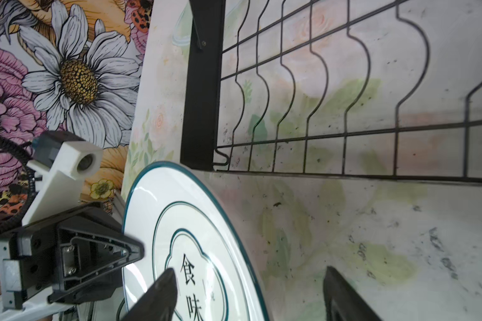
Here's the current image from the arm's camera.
- the plate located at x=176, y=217 side-to-side offset relative to the gripper (metres; positive means right): -0.058
- remaining fingertip advance to the plate (metres): 0.075
